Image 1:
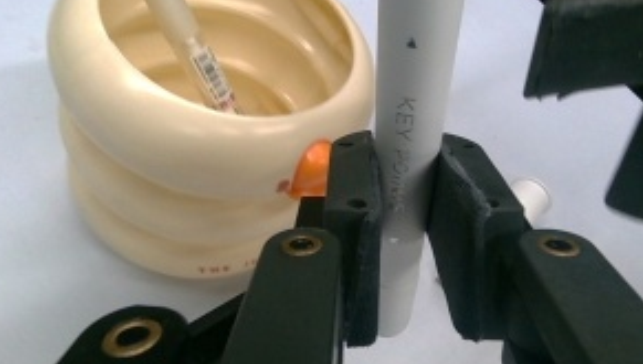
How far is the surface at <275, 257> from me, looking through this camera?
7.1 centimetres

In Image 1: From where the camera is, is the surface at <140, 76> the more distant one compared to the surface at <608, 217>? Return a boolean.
false

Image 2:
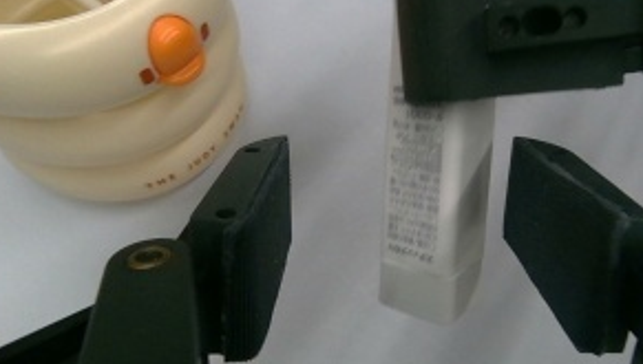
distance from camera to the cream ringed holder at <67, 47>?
12.9 centimetres

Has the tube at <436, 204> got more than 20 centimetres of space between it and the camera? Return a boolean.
false

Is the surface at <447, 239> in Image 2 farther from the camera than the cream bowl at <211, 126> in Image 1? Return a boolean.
false

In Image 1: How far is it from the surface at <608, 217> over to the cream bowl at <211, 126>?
29.6 centimetres

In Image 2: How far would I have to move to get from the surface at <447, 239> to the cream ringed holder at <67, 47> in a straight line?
10.7 centimetres

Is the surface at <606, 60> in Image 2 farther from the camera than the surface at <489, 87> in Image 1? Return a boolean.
false

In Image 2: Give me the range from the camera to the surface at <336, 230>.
21.4 centimetres

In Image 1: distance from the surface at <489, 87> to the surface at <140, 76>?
28.0 centimetres

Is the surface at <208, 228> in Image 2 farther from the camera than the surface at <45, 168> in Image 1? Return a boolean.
false

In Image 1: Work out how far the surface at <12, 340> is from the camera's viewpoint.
17.6 centimetres

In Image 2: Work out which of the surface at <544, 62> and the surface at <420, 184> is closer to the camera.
the surface at <544, 62>

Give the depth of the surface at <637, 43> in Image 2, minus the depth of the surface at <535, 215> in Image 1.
-18.8 centimetres

